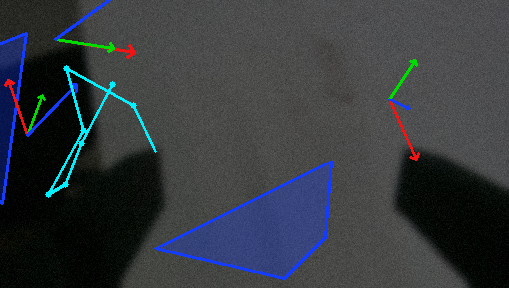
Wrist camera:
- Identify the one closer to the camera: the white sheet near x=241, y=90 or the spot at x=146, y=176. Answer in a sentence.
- It's the spot at x=146, y=176.
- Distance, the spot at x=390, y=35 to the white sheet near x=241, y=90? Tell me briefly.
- Roughly 17.1 cm.
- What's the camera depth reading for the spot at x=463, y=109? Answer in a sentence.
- It's 26.1 cm away.
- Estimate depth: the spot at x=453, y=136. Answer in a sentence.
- The camera is 25.5 cm from the spot at x=453, y=136.
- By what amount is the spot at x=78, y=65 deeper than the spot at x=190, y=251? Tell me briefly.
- Looks like 16.6 cm.
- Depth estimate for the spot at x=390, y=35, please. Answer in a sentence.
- The spot at x=390, y=35 sits about 27.4 cm away.
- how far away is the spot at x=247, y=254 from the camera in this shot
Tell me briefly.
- Roughly 22.7 cm.
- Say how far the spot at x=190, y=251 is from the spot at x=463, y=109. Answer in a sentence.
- I get 29.8 cm.
